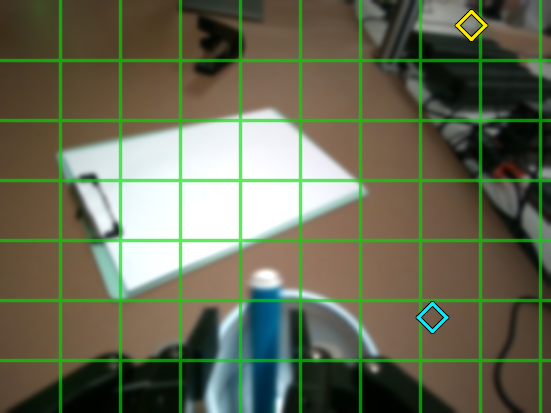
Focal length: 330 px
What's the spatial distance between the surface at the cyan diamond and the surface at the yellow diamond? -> around 1385 mm
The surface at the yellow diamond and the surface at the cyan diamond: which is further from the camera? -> the surface at the yellow diamond
